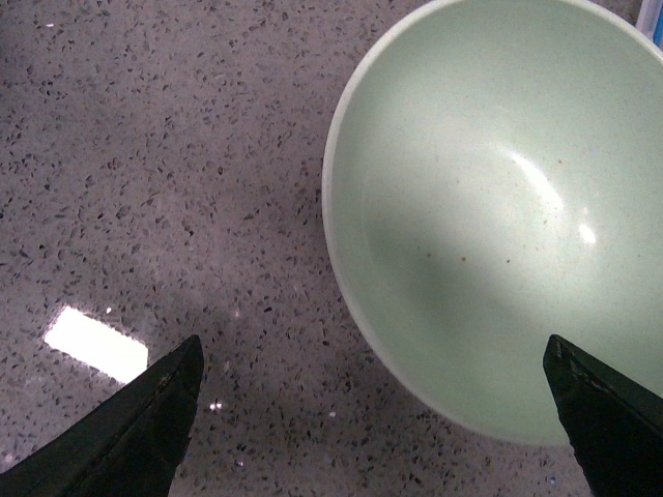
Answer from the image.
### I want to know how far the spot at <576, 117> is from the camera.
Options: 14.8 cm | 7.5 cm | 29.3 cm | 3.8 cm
14.8 cm

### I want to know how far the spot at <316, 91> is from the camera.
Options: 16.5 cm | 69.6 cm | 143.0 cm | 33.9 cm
16.5 cm

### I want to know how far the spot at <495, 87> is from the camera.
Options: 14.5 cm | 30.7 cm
14.5 cm

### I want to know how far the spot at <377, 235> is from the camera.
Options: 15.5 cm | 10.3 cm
15.5 cm

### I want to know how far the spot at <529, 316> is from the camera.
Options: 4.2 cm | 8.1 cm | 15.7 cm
15.7 cm

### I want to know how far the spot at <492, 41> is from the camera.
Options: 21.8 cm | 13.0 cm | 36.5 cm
13.0 cm

